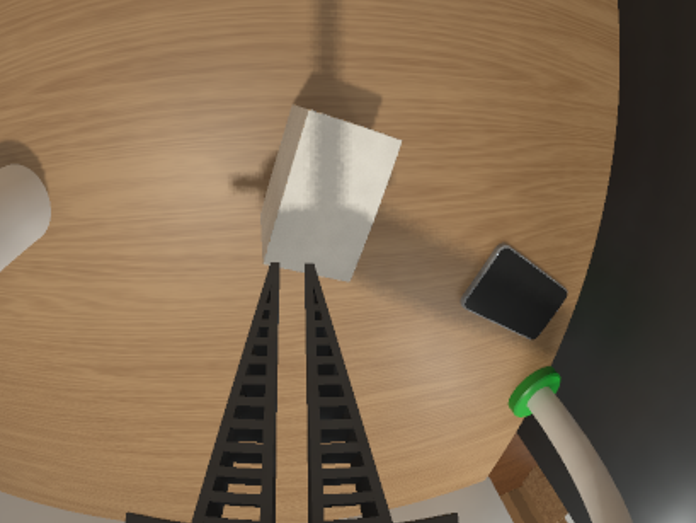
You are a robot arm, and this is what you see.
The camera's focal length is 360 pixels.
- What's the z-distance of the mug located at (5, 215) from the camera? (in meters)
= 0.159
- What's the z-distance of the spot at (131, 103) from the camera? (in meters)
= 0.204
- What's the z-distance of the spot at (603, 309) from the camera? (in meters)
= 0.521
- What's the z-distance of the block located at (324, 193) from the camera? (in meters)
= 0.186
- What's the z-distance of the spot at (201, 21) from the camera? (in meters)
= 0.192
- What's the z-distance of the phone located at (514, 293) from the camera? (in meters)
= 0.367
